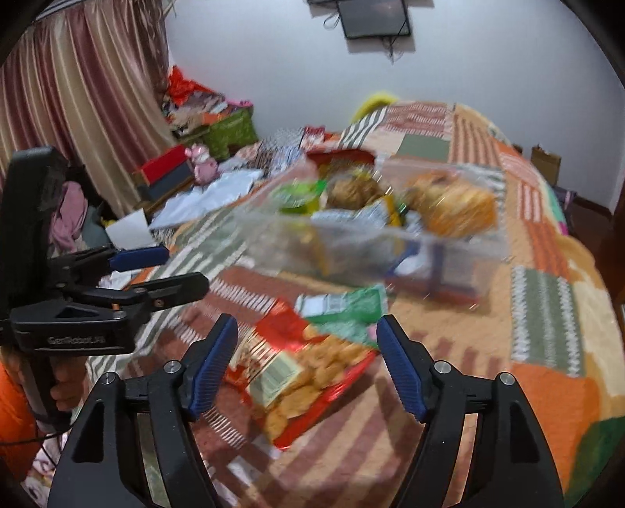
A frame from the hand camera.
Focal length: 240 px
**Question:** how far away is the red snack bag at (297, 371) from the camera in this shot
Measure in cm.
**Answer:** 12.8 cm.

**Question:** Which one is closer to the lens, the spot at (350, 276) or the green-and-white packet at (344, 309), in this image?
**Answer:** The green-and-white packet at (344, 309).

**Question:** Estimate the camera's range to the spot at (159, 272). Measure in cm.
**Answer:** 29.9 cm.

**Question:** Would the spot at (373, 267) be farther from the viewpoint than the spot at (324, 446)?
**Answer:** Yep.

**Question:** What's the length of the vector from the red snack bag at (297, 371) to the spot at (159, 272) in cm?
**Answer:** 27.0 cm.

**Question:** For the spot at (378, 376) and the spot at (294, 460), whose distance to the camera is larger?
**Answer:** The spot at (378, 376).

